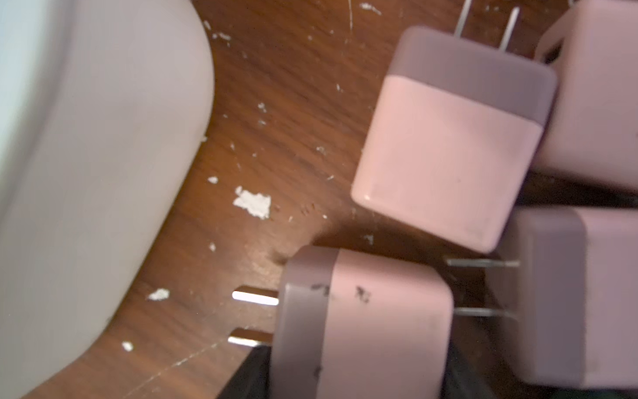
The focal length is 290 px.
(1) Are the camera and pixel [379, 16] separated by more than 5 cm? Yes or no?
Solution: yes
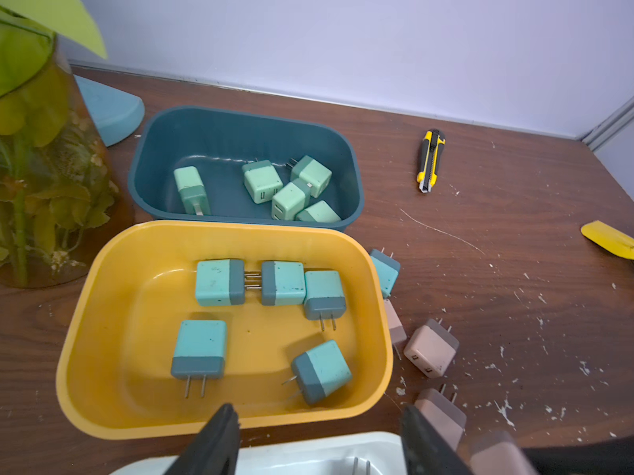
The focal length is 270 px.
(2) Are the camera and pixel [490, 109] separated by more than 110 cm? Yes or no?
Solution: no
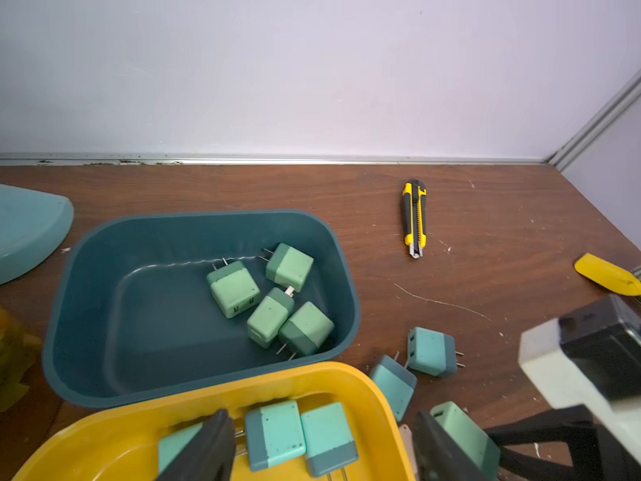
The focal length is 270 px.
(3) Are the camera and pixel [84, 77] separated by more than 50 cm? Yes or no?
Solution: no
